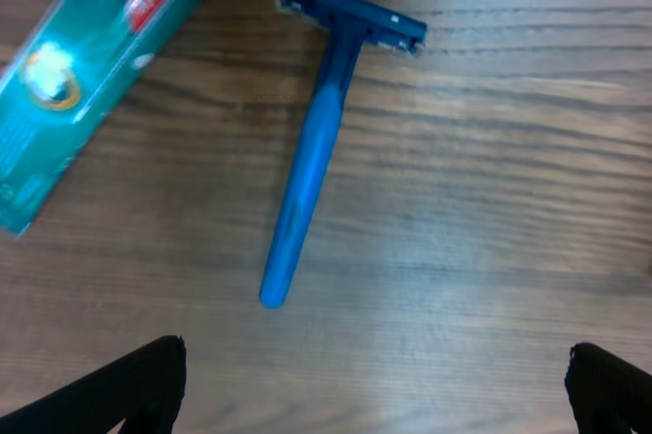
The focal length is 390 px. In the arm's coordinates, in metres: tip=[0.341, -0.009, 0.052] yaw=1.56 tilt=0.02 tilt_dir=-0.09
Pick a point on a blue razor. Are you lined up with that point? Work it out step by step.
Blue razor: at (360, 23)
Going straight down, the gripper lands at: (377, 233)
Error right in the image ≈ -0.005 m
Error up in the image ≈ 0.072 m
Image right, in the arm's axes = (cos(yaw), sin(yaw)) = (cos(1.56), sin(1.56)) = (0.011, 1.000)
Image up, in the arm's axes = (-sin(yaw), cos(yaw)) = (-1.000, 0.011)
Move = error right · image right + error up · image up = -0.005 · (0.011, 1.000) + 0.072 · (-1.000, 0.011) = (-0.072, -0.004) m
New position = tip + move = (0.341, -0.009) + (-0.072, -0.004) = (0.269, -0.013) m
Length of the move = √((-0.072)² + (-0.004)²) = 0.072 m
Lined up (within 0.02 m)? 0.072 ≥ 0.02, so no
